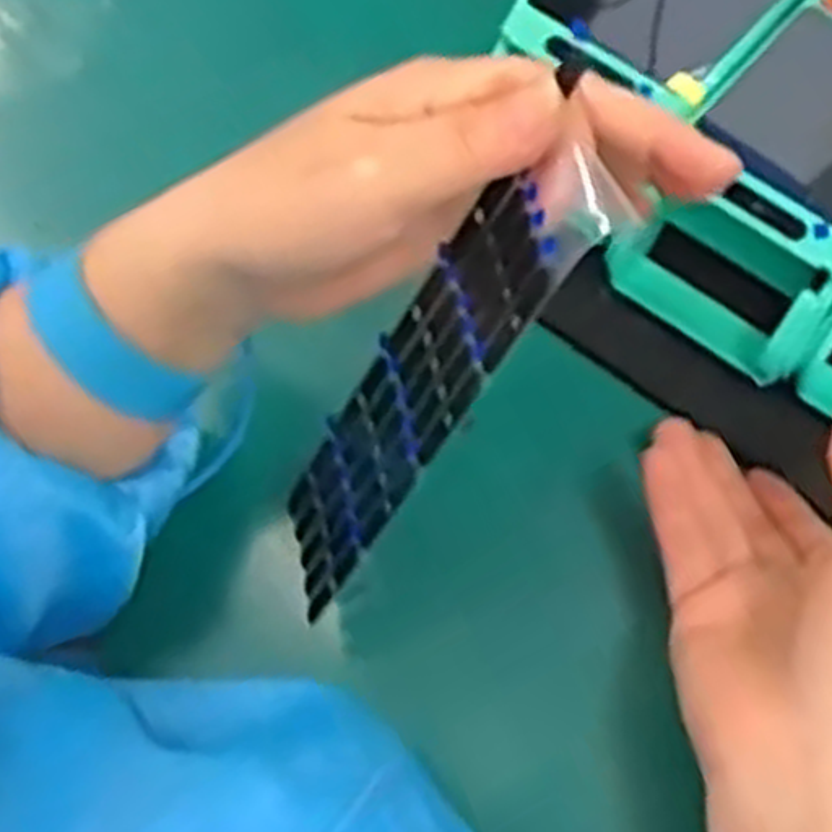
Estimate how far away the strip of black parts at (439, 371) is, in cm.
36.2
